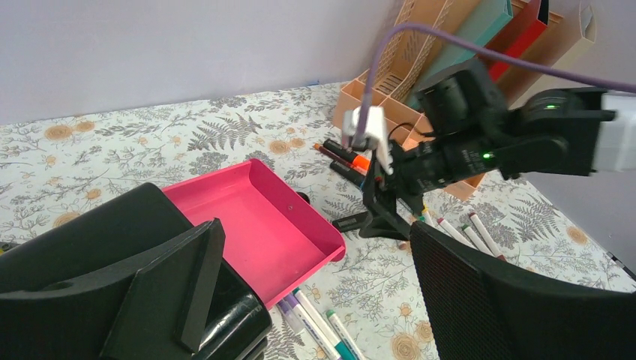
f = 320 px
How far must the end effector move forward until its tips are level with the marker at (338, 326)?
That'd be 4.9 cm.

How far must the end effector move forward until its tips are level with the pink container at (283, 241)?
That'd be 11.3 cm.

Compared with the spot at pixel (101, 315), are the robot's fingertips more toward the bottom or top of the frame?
The robot's fingertips are closer to the top edge than the spot at pixel (101, 315).

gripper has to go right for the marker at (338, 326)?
Yes

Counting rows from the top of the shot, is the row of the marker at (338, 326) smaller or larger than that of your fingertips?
The row number is larger for the marker at (338, 326).

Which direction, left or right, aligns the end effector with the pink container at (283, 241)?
Left, no doubt.

